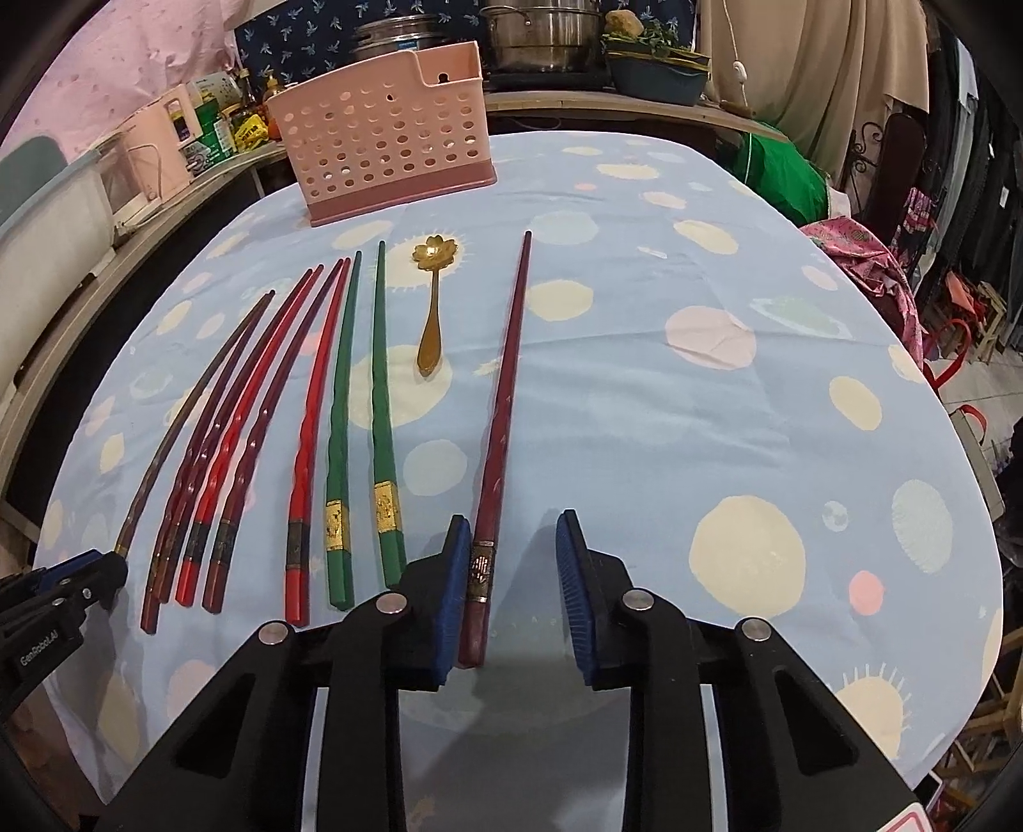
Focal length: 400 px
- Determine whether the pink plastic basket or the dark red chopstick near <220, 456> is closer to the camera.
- The dark red chopstick.
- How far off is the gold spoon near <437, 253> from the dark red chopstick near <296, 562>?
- 194 millimetres.
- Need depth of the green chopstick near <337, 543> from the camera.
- 126 millimetres.
